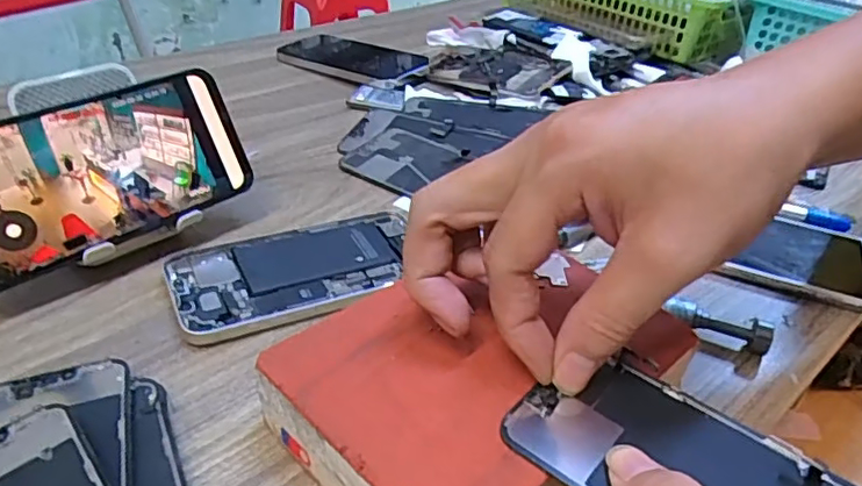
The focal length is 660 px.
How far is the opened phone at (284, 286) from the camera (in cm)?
36.8
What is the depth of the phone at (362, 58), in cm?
64.7
